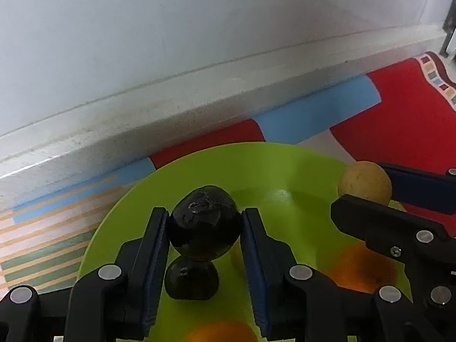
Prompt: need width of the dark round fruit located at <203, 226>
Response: Around 28 mm.

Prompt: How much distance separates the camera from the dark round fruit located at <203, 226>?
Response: Around 104 mm.

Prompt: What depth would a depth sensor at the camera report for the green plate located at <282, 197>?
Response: Around 192 mm.

